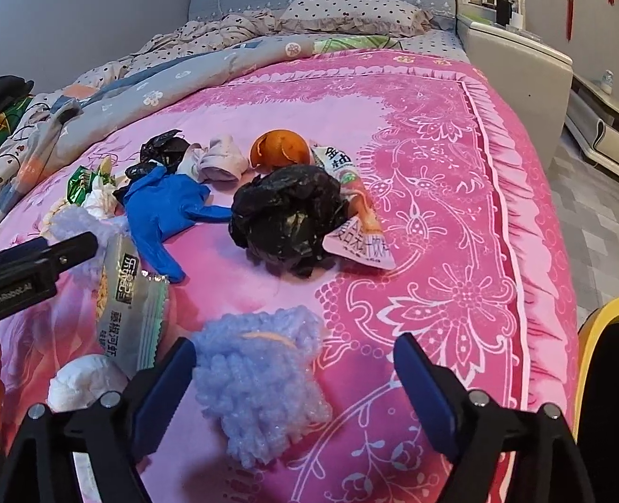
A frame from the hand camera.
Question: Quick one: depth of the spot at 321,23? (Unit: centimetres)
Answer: 115.7 cm

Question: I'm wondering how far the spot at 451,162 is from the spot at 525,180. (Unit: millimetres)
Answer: 86 mm

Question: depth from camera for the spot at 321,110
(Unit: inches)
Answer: 13.6 in

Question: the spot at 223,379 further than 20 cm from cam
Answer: No

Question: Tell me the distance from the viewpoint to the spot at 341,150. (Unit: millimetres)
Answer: 270 mm

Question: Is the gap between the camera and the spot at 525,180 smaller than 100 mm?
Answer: No

